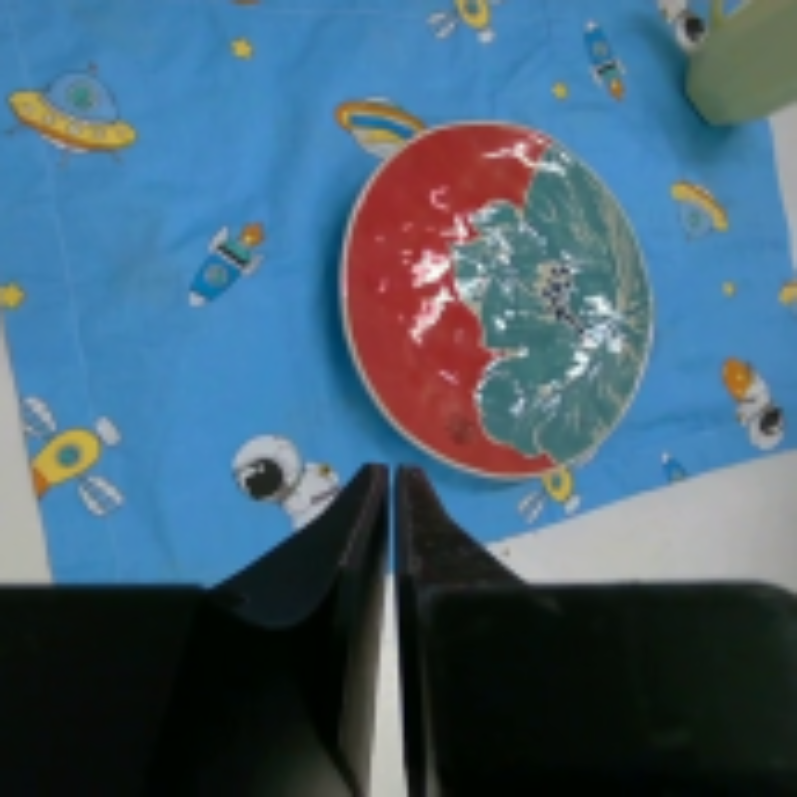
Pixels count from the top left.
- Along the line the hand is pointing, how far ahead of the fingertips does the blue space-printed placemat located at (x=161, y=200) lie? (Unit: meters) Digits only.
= 0.212
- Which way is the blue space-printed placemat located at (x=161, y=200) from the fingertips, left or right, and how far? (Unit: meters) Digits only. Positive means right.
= -0.124
